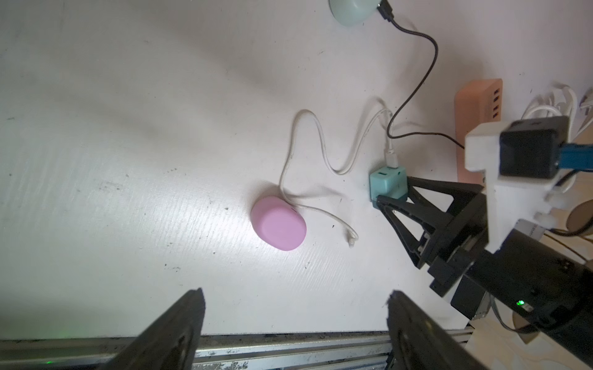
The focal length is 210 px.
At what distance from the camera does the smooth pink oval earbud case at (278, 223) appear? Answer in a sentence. Along the camera's viewing axis, the smooth pink oval earbud case at (278, 223) is 19.5 cm out.
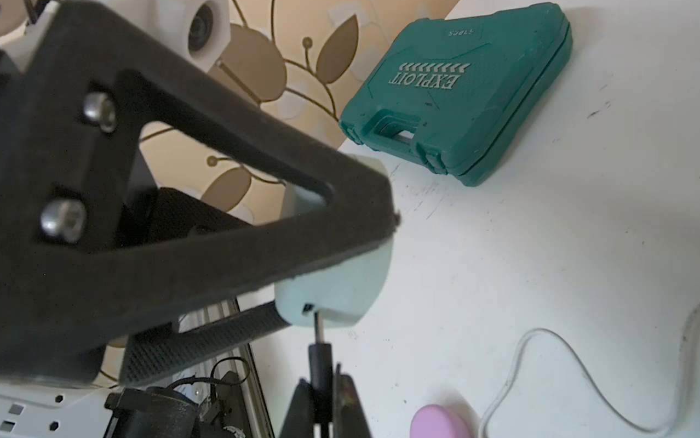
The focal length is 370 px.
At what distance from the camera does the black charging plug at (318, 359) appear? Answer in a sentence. Along the camera's viewing axis, the black charging plug at (318, 359) is 9.1 cm out.
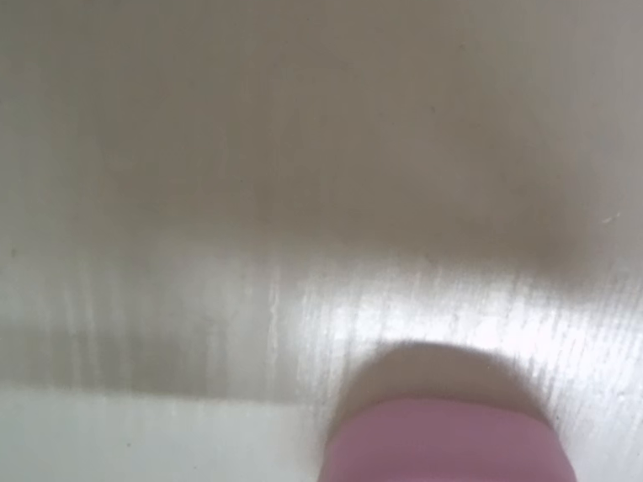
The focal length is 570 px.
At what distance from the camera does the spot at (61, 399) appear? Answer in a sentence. Along the camera's viewing axis, the spot at (61, 399) is 13.5 cm out.
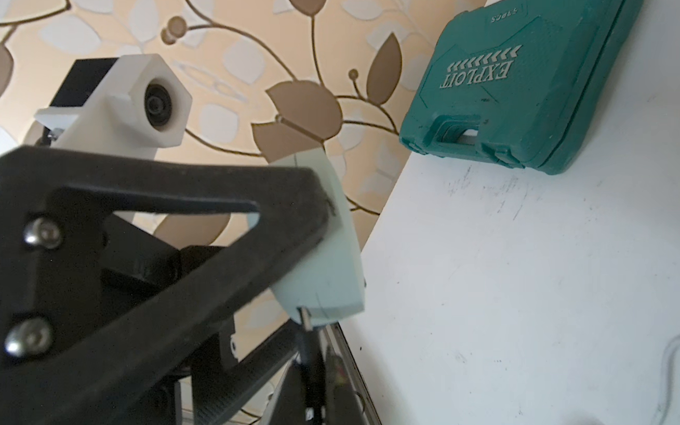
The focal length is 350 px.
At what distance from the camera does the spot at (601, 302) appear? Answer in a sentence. Along the camera's viewing axis, the spot at (601, 302) is 28.0 cm out.
